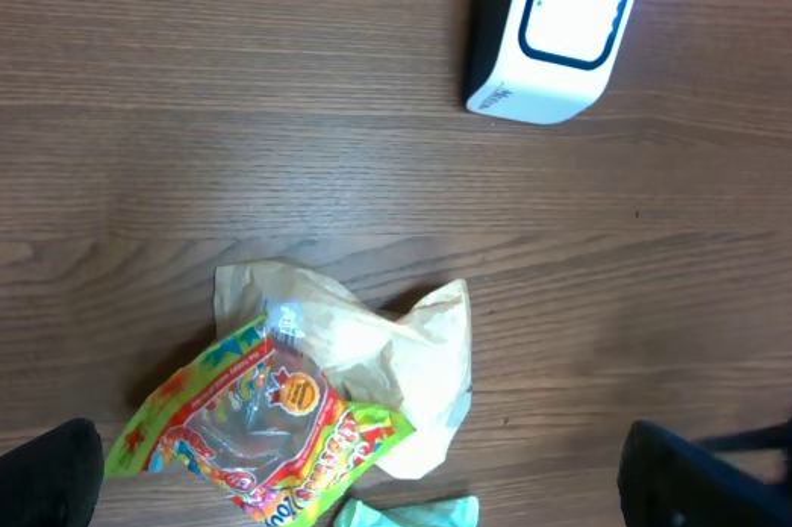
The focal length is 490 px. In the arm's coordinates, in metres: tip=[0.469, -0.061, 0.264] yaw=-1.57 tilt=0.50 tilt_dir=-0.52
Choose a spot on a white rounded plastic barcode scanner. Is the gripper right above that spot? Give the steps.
White rounded plastic barcode scanner: at (544, 40)
Spot straight below the gripper: (261, 318)
Error right in the picture ≈ 0.184 m
Error up in the picture ≈ 0.186 m
Picture right, in the arm's axes = (cos(yaw), sin(yaw)) = (cos(-1.57), sin(-1.57)) = (0.001, -1.000)
Picture up, in the arm's axes = (-sin(yaw), cos(yaw)) = (1.000, 0.001)
Move = error right × picture right + error up × picture up = 0.184 × (0.001, -1.000) + 0.186 × (1.000, 0.001) = (0.186, -0.184) m
Target = tip + move = (0.469, -0.061) + (0.186, -0.184) = (0.655, -0.245) m
Distance to move = √(0.186² + (-0.184)²) = 0.262 m
Lined up (within 0.02 m)? 0.262 ≥ 0.02, so no
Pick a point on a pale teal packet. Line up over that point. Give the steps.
Pale teal packet: at (436, 523)
Spot straight below the gripper: (261, 318)
Error right in the picture ≈ 0.136 m
Error up in the picture ≈ -0.165 m
Picture right, in the arm's axes = (cos(yaw), sin(yaw)) = (cos(-1.57), sin(-1.57)) = (0.001, -1.000)
Picture up, in the arm's axes = (-sin(yaw), cos(yaw)) = (1.000, 0.001)
Move = error right × picture right + error up × picture up = 0.136 × (0.001, -1.000) + (-0.165) × (1.000, 0.001) = (-0.165, -0.136) m
Target = tip + move = (0.469, -0.061) + (-0.165, -0.136) = (0.304, -0.197) m
Distance to move = √((-0.165)² + (-0.136)²) = 0.214 m
Lined up before moving (within 0.02 m)? 0.214 ≥ 0.02, so no
